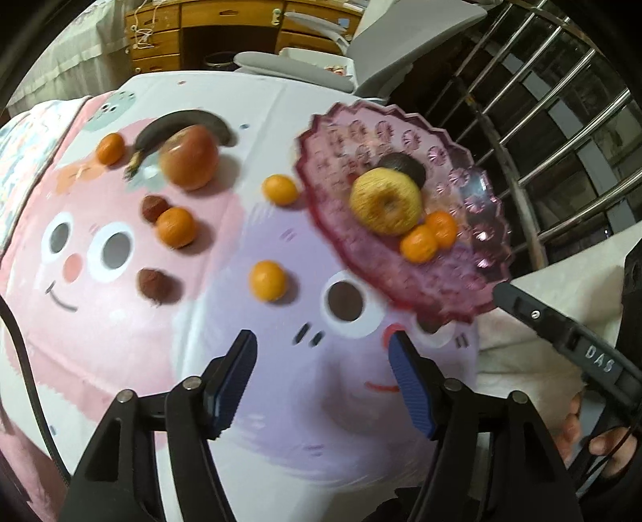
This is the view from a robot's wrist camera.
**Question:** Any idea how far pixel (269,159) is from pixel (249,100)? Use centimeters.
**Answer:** 13.8

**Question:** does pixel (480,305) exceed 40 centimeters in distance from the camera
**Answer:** No.

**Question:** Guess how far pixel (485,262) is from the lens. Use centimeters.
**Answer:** 24.6

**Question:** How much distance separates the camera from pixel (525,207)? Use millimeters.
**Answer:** 308

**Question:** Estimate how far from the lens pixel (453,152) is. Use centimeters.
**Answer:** 28.0

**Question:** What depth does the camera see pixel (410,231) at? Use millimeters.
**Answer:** 237

